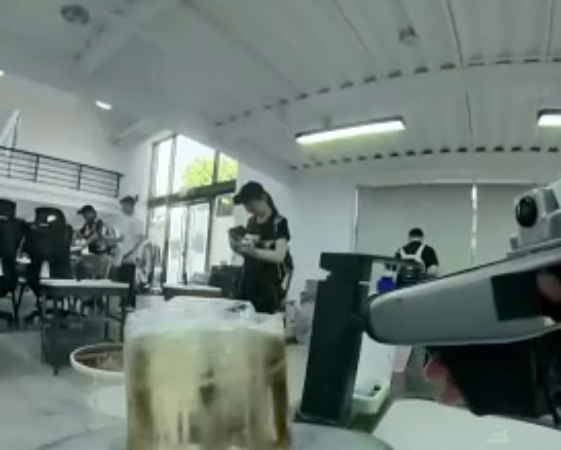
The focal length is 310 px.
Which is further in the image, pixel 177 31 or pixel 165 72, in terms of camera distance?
pixel 165 72

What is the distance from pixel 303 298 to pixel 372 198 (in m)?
2.170

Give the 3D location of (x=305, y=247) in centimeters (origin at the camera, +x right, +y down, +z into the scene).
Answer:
(47.2, 41.8, 604.7)

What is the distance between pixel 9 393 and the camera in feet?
4.817

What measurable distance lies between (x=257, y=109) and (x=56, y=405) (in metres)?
4.027

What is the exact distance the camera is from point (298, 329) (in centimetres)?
521.0

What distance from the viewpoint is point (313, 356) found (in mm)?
327

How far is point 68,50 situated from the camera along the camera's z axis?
256.8 centimetres

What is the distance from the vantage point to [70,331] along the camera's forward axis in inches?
96.45

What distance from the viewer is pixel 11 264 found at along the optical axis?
2195 millimetres

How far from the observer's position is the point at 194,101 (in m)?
3.990

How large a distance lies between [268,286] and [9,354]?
2.563m

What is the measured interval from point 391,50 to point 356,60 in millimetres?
354

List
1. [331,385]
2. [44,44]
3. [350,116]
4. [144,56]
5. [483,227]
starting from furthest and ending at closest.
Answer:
[483,227]
[350,116]
[144,56]
[44,44]
[331,385]

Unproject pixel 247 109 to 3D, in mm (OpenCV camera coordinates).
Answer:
(-396, -1542, 4229)

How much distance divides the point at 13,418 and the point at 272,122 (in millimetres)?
4207

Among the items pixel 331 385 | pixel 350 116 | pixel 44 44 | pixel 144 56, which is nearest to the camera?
pixel 331 385

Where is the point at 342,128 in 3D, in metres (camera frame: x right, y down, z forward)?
(0.714, -1.115, 3.743)

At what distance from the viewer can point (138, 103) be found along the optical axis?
3.496m

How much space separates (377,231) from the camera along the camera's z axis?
18.438 ft

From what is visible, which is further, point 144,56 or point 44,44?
point 144,56

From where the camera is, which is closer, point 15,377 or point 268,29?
point 15,377

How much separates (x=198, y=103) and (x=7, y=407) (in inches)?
155.88
